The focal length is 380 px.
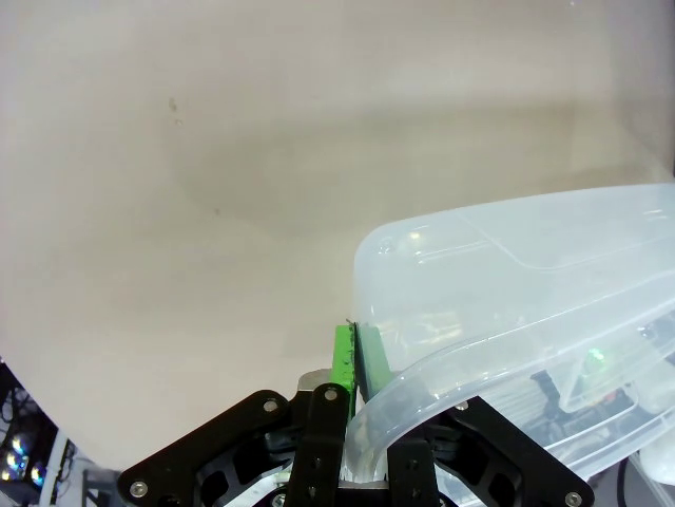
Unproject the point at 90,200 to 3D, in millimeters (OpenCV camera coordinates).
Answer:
(-204, -49, 267)

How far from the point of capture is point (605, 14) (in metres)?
0.259

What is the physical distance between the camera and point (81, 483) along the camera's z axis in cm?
131.5

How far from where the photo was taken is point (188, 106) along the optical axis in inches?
9.92

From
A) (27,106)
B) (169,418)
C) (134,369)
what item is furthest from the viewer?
(169,418)

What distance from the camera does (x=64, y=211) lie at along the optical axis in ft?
0.872

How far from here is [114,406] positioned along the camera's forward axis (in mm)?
379

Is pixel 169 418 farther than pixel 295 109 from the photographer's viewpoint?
Yes

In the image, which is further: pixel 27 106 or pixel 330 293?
pixel 330 293

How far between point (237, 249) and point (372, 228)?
0.385ft

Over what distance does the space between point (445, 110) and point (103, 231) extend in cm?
30.4

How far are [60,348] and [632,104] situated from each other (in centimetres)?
68.8

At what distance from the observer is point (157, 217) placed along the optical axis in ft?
0.945

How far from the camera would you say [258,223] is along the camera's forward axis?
30.8cm

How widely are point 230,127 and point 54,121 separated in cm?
14.9

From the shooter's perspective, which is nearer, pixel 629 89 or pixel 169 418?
pixel 629 89

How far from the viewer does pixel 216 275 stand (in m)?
0.324

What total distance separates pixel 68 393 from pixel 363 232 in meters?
0.393

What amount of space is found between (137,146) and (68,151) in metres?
0.064

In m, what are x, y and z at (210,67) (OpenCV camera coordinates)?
(-0.091, -0.138, 0.241)

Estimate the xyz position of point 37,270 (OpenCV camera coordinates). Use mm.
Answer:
(-284, 11, 283)

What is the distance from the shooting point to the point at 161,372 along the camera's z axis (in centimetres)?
36.6

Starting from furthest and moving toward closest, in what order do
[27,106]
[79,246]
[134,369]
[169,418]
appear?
[169,418] → [134,369] → [79,246] → [27,106]
